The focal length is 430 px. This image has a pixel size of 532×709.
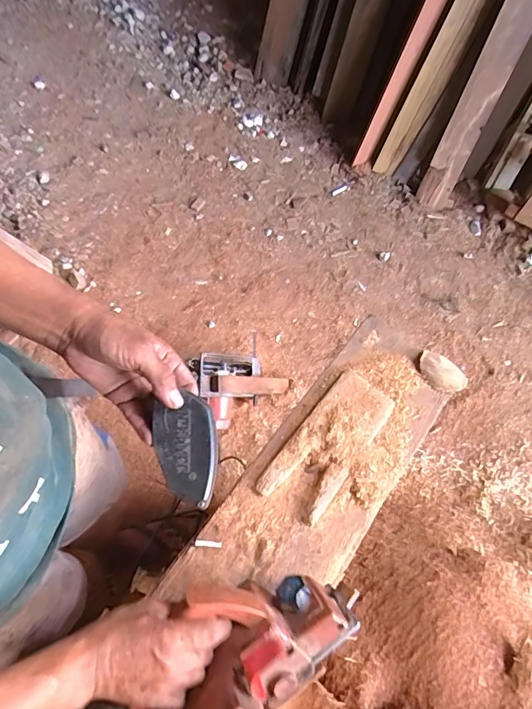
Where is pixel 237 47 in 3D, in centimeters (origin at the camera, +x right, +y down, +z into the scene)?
(-15.5, -164.8, 231.3)

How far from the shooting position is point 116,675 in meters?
0.425

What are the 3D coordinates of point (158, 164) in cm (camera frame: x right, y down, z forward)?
(-48.4, -85.5, 194.4)

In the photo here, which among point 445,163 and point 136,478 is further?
point 445,163

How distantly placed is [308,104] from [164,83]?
30.50 inches

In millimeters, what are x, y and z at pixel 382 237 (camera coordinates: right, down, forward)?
(499, -502, 1853)

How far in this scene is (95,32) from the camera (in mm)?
2289

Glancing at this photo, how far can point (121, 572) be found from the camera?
1179 millimetres

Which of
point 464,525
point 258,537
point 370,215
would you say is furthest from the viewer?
point 370,215

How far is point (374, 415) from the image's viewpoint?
0.729 meters

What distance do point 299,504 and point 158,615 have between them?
0.880ft

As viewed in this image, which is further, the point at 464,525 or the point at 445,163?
the point at 445,163

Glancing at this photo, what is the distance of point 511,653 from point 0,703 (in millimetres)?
879

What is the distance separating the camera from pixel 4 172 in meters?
1.855

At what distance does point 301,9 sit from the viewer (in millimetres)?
1987

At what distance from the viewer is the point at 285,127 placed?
2118 millimetres

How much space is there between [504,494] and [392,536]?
450 millimetres

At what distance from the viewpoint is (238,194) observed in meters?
1.939

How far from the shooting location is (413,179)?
6.172 feet

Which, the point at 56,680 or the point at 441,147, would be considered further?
the point at 441,147

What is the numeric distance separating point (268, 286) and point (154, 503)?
0.866m

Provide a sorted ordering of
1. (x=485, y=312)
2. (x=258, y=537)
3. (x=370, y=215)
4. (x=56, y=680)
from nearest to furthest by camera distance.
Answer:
(x=56, y=680) < (x=258, y=537) < (x=485, y=312) < (x=370, y=215)

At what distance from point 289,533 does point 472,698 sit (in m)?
0.489
